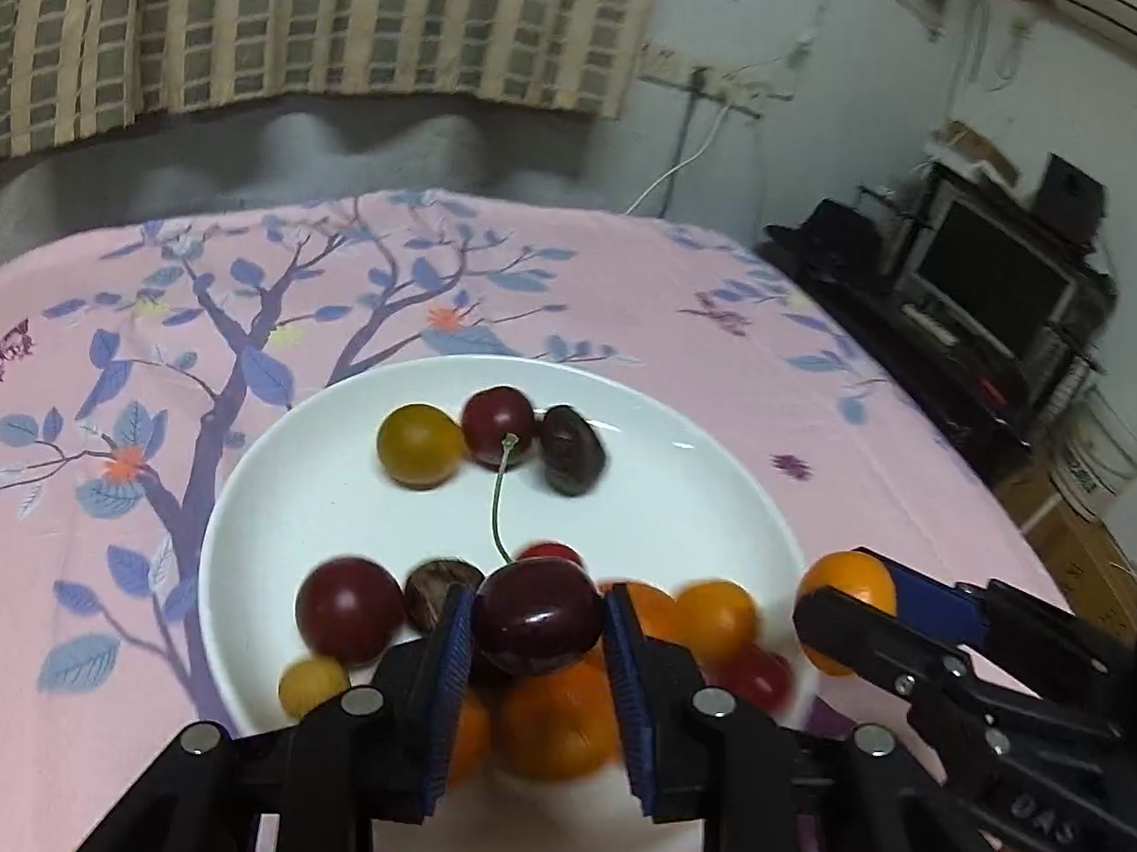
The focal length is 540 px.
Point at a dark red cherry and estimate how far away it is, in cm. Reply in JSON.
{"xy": [539, 616], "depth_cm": 11.5}
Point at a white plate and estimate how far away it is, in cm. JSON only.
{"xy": [333, 498], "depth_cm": 23.4}
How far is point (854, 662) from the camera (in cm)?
12.1
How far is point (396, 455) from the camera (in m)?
0.238
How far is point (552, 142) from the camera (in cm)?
89.3
